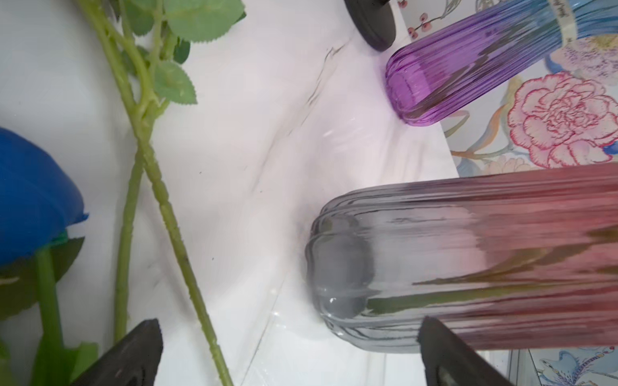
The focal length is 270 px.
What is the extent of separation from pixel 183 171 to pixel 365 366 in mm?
189

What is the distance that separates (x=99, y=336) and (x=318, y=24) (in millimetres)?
291

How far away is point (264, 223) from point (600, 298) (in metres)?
0.156

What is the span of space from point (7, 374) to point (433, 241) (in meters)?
0.169

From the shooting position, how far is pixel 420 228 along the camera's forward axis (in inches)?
5.84

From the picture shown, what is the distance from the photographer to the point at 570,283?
11.7cm

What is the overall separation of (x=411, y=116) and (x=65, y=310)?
0.374m

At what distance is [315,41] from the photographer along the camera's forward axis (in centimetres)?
26.3

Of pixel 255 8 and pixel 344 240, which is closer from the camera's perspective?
pixel 344 240

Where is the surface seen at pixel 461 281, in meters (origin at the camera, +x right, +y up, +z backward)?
(0.072, -0.039, -0.135)

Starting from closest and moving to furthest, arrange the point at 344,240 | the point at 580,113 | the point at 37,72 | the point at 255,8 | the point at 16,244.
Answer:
1. the point at 16,244
2. the point at 37,72
3. the point at 344,240
4. the point at 255,8
5. the point at 580,113

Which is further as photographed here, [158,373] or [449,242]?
[449,242]

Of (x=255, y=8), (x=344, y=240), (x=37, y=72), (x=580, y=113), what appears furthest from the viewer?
(x=580, y=113)

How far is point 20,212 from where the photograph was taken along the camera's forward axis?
0.241 ft

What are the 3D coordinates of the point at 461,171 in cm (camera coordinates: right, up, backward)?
(31.0, 4.3, -57.5)

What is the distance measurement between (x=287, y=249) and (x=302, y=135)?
3.48 inches

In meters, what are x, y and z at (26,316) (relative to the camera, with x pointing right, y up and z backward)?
(-0.099, -0.040, -0.090)

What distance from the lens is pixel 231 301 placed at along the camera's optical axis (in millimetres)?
148

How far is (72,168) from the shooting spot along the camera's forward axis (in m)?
0.107

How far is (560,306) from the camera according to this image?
121 mm

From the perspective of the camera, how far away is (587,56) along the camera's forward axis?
0.433 m

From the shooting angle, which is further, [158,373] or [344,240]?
[344,240]

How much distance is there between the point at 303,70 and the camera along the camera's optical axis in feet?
0.787
